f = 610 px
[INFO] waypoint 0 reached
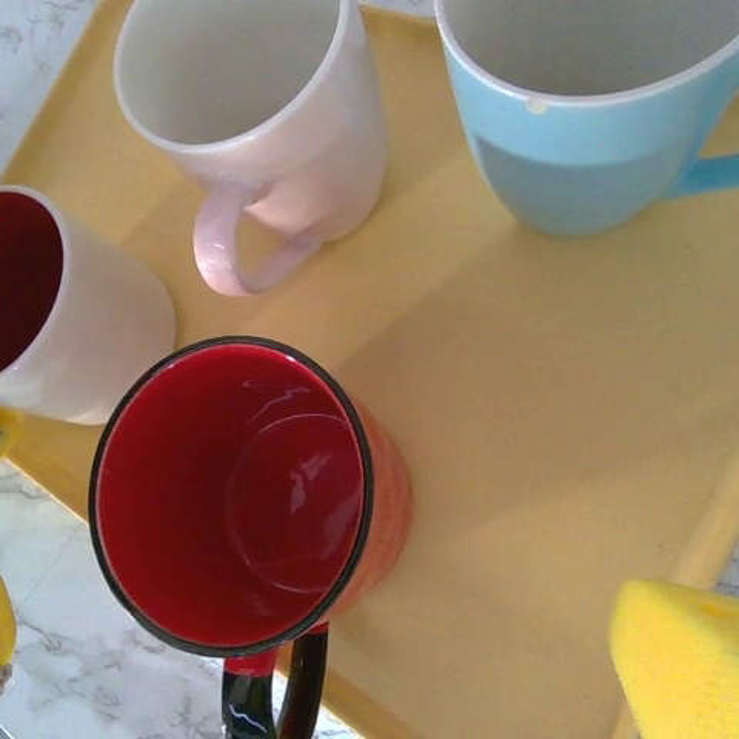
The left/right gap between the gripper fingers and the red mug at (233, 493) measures 3.3 cm left.
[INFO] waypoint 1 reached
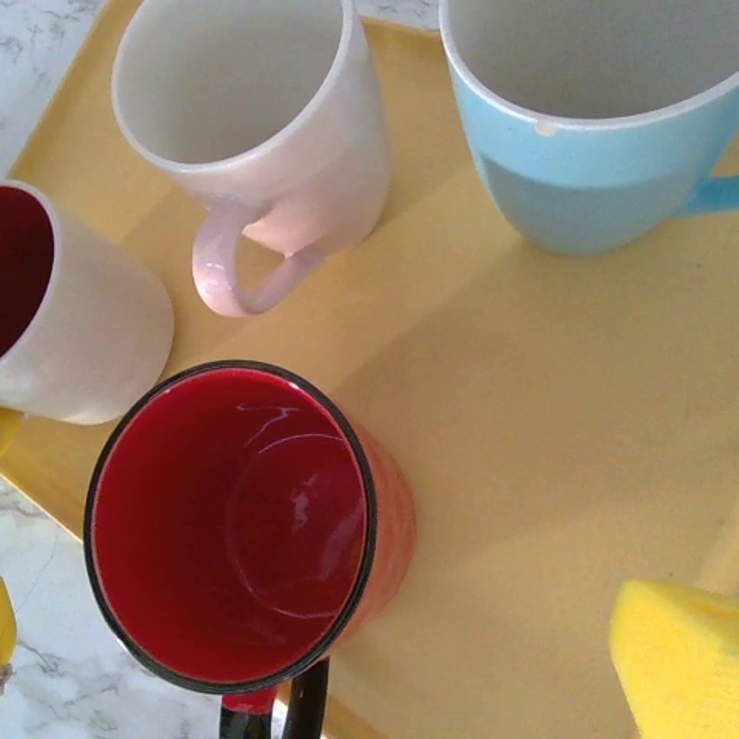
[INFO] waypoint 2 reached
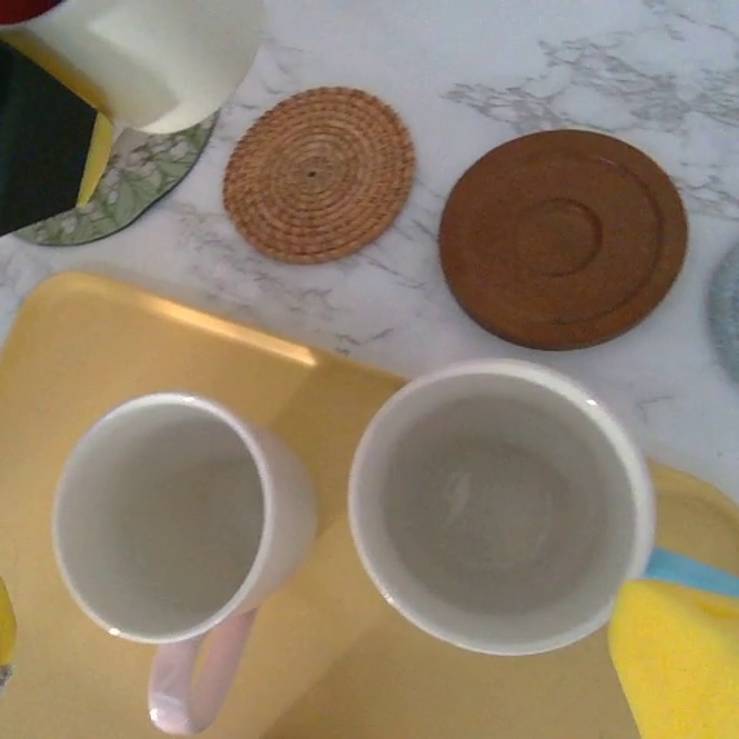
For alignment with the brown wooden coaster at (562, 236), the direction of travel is right.
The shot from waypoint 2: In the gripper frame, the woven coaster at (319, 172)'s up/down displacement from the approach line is 3.4 cm up.
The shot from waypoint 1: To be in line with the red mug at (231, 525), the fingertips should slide 3.3 cm left.
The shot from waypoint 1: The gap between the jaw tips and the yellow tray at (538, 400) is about 15.9 cm.
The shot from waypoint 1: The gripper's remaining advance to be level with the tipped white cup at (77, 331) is 13.6 cm.
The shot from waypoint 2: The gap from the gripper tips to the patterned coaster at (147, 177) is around 32.7 cm.
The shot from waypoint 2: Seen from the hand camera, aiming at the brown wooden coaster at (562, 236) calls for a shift up.
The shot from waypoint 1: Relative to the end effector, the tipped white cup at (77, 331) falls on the left.
